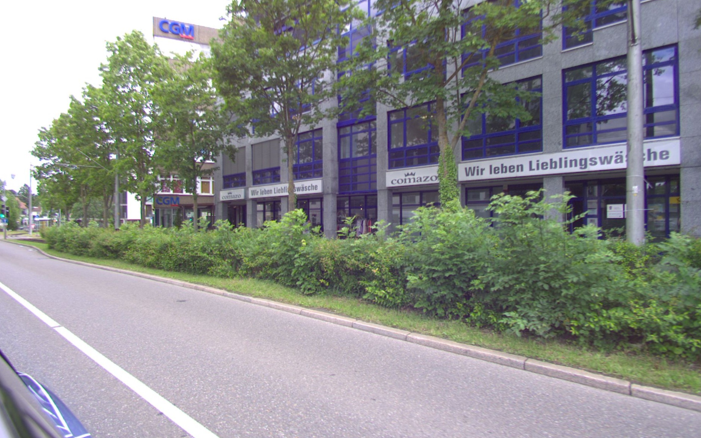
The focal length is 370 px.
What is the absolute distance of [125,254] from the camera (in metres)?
13.4

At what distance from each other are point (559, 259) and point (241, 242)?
7.26 meters

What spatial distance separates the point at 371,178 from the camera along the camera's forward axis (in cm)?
1935

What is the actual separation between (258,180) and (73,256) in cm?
1101

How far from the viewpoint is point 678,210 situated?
1319 centimetres

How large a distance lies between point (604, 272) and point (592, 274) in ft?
0.45

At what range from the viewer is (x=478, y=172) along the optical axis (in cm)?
1486

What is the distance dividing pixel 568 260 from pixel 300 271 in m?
4.69

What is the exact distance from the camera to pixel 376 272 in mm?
6298

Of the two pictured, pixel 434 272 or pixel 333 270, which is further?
pixel 333 270

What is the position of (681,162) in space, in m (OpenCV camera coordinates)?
(9.71, -1.61, 10.99)

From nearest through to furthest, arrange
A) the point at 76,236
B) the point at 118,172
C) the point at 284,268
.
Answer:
the point at 284,268, the point at 76,236, the point at 118,172

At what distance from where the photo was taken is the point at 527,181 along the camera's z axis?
15.5 metres

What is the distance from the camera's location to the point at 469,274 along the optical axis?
5.28 metres

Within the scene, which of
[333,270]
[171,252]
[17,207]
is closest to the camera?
[333,270]

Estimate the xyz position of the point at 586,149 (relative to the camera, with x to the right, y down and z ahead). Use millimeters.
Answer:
(7976, -2287, 12654)

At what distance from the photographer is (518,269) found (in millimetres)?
4900

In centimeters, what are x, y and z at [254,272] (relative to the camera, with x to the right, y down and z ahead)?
(-232, 126, 896)

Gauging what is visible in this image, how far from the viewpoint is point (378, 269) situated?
6.35m

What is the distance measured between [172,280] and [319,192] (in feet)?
38.5

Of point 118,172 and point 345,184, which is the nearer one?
point 345,184

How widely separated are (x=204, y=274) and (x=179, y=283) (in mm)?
778
